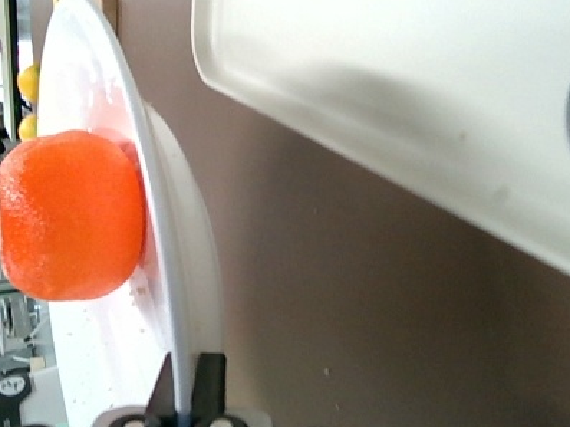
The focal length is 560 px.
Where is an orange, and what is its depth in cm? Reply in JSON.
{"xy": [72, 214], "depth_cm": 19.4}
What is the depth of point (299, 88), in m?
0.266
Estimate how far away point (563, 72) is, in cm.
14.7
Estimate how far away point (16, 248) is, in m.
0.197
